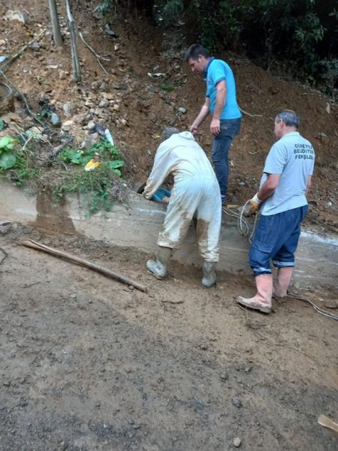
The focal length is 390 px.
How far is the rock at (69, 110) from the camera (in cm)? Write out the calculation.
Opposite edges: (68, 101), (68, 117)
Real size ≈ 21.6 cm
Size in pixels = 117 − 101 = 16 px
Distance from the camera = focal length × real size / size in pixels = 390 × 21.6 / 16 = 526.5 cm
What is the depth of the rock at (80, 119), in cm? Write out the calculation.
Opposite edges: (72, 119), (86, 119)
Real size ≈ 18.4 cm
Size in pixels = 86 − 72 = 14 px
Distance from the camera = focal length × real size / size in pixels = 390 × 18.4 / 14 = 512.6 cm
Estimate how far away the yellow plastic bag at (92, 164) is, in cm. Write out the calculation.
Opposite edges: (85, 171), (98, 161)
Real size ≈ 19.6 cm
Size in pixels = √((98 − 85)² + (171 − 161)²) = 16 px
Distance from the camera = focal length × real size / size in pixels = 390 × 19.6 / 16 = 477.8 cm
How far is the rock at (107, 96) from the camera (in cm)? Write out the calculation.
Opposite edges: (101, 95), (114, 97)
Real size ≈ 19.0 cm
Size in pixels = √((114 − 101)² + (97 − 95)²) = 13 px
Distance from the camera = focal length × real size / size in pixels = 390 × 19.0 / 13 = 570.0 cm
